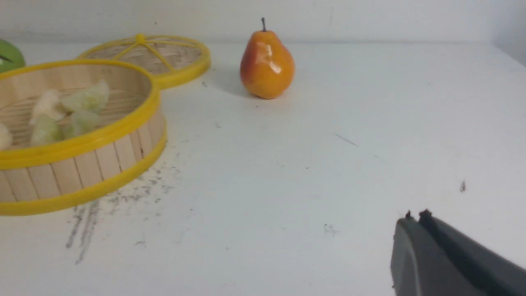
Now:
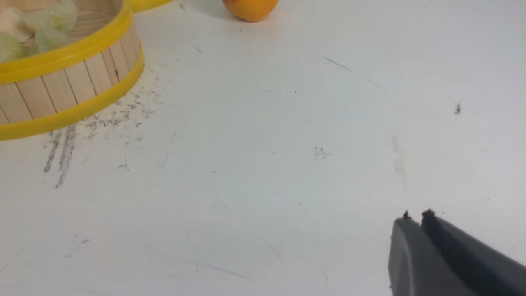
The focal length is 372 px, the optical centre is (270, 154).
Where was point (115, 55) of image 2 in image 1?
[141, 135]
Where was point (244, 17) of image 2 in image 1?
[260, 94]
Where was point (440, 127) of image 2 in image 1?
[448, 207]
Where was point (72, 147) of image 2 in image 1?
[94, 222]
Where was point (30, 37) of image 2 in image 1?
[65, 116]
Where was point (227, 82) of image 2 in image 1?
[243, 158]
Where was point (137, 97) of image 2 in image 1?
[158, 172]
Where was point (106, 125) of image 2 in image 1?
[127, 200]
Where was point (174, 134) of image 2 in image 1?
[191, 210]
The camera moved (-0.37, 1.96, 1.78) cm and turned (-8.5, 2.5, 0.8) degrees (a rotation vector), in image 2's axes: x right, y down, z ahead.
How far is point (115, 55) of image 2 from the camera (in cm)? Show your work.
Same point in image 1: (141, 135)
Lens distortion: small
With the camera's turn undone = (141, 135) rotated by (8.5, -2.5, -0.8) degrees = (119, 80)
Disparity in y = 80 - 55 = 25 px
Pixels from centre = 80 - 154 = -74 px
Depth = (focal length × move down - pixels from centre × move ahead) / disparity = (372 × 1.96 - (-74) × 1.78) / 25 = (729.12 - (-131.72)) / 25 = 860.84 / 25 = 34.4 cm
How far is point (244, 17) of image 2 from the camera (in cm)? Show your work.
Same point in image 1: (260, 94)
Lens distortion: small
With the camera's turn undone = (260, 94) rotated by (8.5, -2.5, -0.8) degrees = (242, 36)
Disparity in y = 36 - 17 = 19 px
Pixels from centre = 36 - 154 = -118 px
Depth = (focal length × move down - pixels from centre × move ahead) / disparity = (372 × 1.96 - (-118) × 1.78) / 19 = (729.12 - (-210.04)) / 19 = 939.16 / 19 = 49.4 cm
